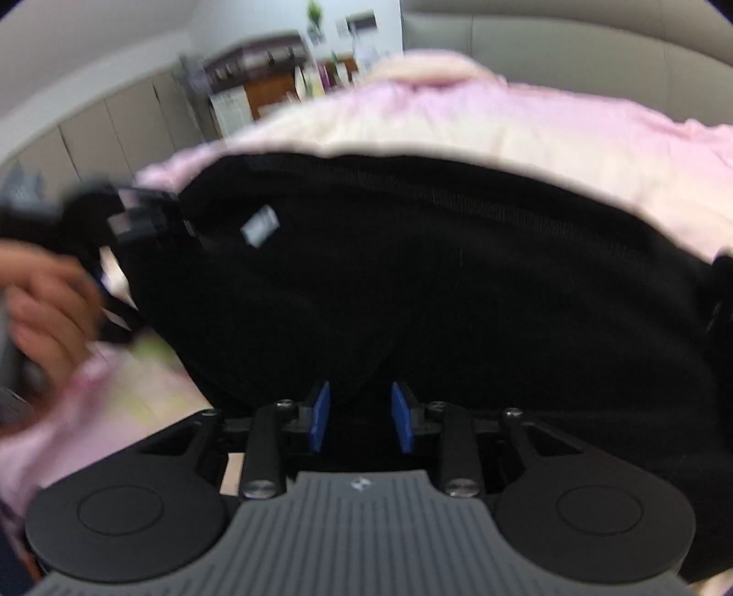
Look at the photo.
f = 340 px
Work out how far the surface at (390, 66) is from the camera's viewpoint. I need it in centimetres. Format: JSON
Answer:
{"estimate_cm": 74.6}
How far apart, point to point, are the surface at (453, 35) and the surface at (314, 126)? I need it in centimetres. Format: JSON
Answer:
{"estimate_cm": 75.2}
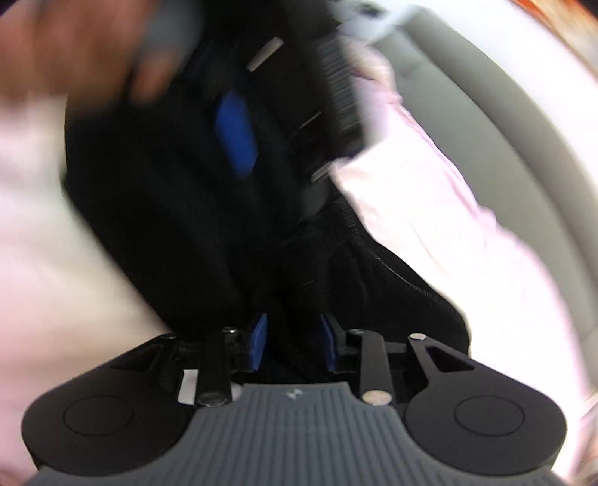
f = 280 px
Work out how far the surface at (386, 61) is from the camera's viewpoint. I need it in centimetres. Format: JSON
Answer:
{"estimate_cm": 99.8}
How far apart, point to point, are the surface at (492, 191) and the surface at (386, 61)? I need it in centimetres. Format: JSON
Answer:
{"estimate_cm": 74.1}
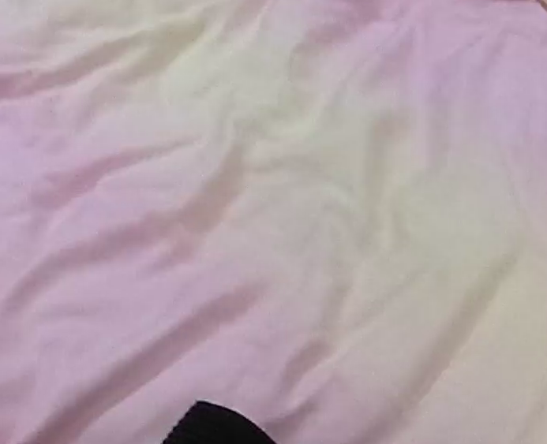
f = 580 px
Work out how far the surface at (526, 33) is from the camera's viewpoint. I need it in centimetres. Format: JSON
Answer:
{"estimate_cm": 56.2}
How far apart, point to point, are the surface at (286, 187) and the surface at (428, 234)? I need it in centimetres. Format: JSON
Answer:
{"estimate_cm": 9.5}
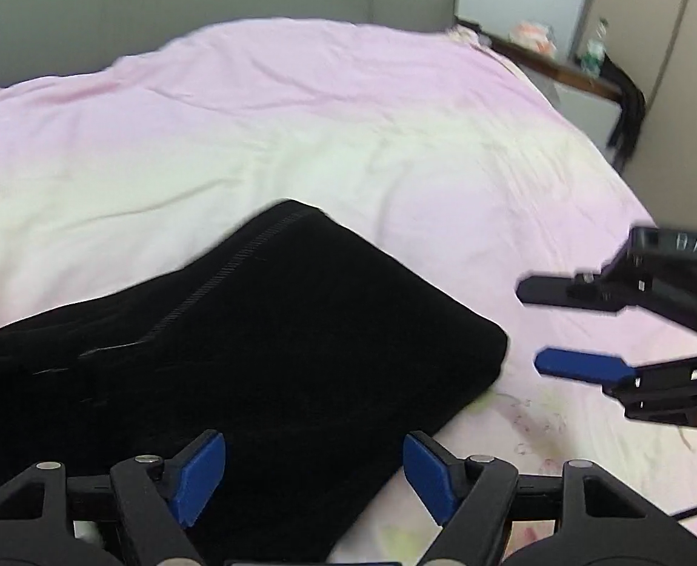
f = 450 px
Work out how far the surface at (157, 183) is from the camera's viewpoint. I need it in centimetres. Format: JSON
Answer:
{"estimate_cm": 42.2}
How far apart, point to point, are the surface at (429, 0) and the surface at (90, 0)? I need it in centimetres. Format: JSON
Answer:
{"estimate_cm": 95.8}
